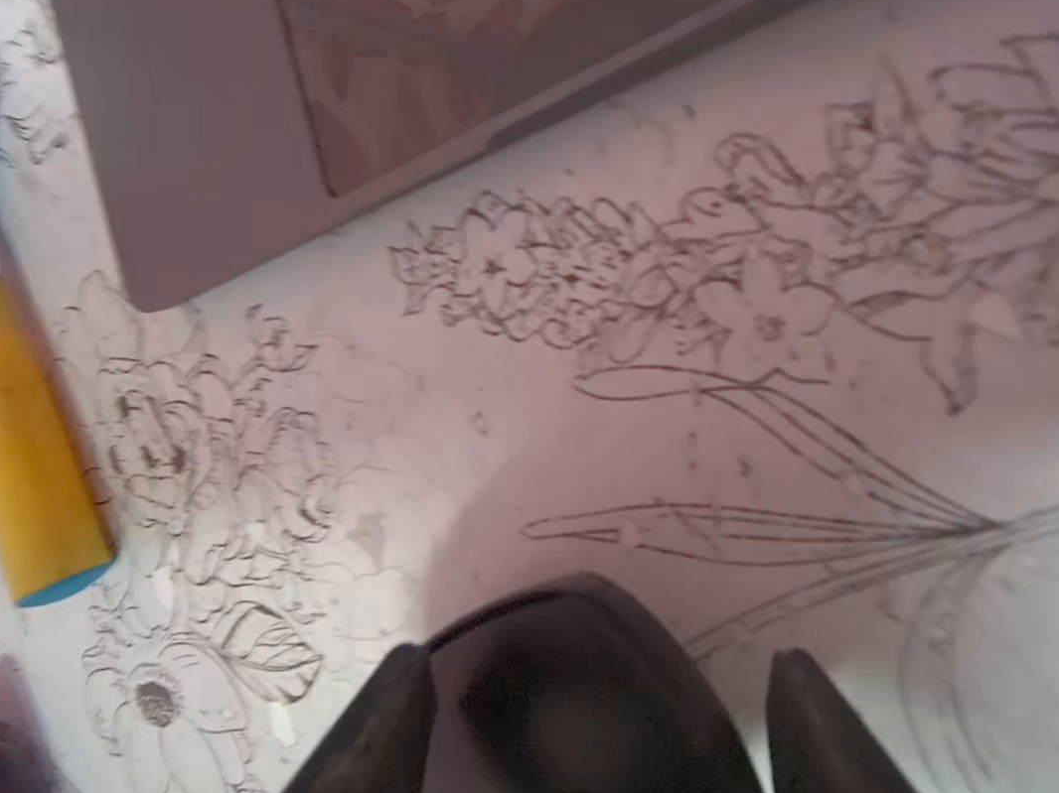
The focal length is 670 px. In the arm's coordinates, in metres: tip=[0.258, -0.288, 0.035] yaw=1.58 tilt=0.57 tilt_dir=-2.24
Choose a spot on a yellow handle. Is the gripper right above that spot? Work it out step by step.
Yellow handle: at (48, 532)
Spot straight below the gripper: (673, 589)
Gap right in the picture ≈ -0.197 m
Gap up in the picture ≈ -0.026 m, after correcting for the viewing angle (in raw pixels, the point is above the landing spot)
Picture right, in the arm's axes = (cos(yaw), sin(yaw)) = (cos(1.58), sin(1.58)) = (-0.009, 1.000)
Picture up, in the arm's axes = (-sin(yaw), cos(yaw)) = (-1.000, -0.009)
Move = gap right × picture right + gap up × picture up = -0.197 × (-0.009, 1.000) + (-0.026) × (-1.000, -0.009) = (0.028, -0.197) m
New position = tip + move = (0.258, -0.288) + (0.028, -0.197) = (0.286, -0.485) m
Length of the move = √(0.028² + (-0.197)²) = 0.199 m
Lined up (within 0.02 m)? 0.199 ≥ 0.02, so no
